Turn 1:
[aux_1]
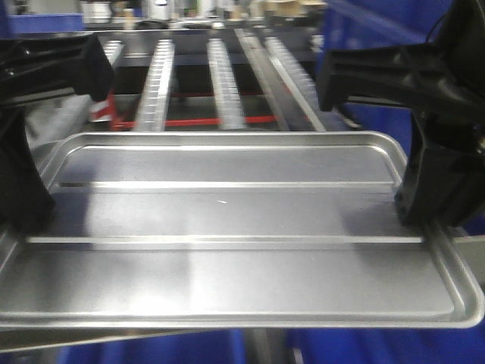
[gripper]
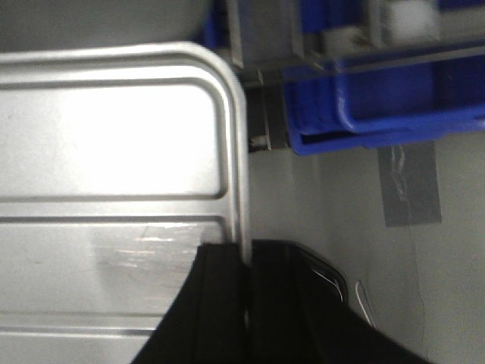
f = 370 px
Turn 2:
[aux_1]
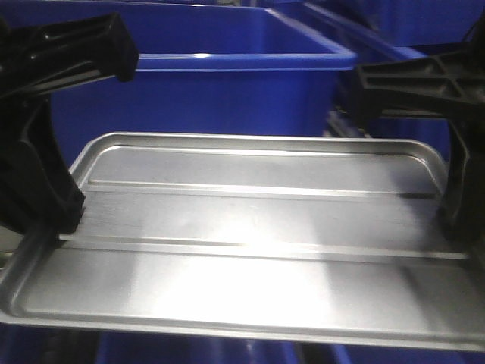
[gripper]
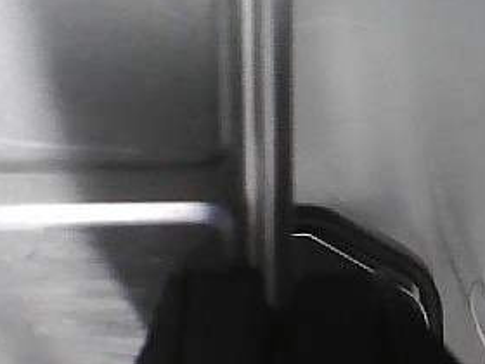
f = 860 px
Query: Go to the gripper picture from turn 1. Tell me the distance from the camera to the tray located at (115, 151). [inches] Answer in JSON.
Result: {"value_in": 5.0}
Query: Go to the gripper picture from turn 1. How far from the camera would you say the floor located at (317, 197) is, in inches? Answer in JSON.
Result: {"value_in": 37.3}
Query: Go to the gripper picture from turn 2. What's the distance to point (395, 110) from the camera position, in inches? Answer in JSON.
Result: {"value_in": 36.8}
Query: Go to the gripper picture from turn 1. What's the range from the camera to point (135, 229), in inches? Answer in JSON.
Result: {"value_in": 5.1}
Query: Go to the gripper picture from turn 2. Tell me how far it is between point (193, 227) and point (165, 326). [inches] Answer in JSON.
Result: {"value_in": 1.0}
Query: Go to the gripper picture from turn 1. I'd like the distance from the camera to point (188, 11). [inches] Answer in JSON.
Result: {"value_in": 4.4}
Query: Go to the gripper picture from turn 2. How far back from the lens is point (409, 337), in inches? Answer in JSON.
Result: {"value_in": 3.7}
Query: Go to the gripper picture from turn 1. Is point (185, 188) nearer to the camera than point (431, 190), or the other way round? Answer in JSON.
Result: {"value": "point (185, 188)"}
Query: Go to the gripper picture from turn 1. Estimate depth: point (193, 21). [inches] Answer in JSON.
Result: {"value_in": 4.5}
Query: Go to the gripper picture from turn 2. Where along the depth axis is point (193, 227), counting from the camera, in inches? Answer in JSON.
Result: {"value_in": 4.7}
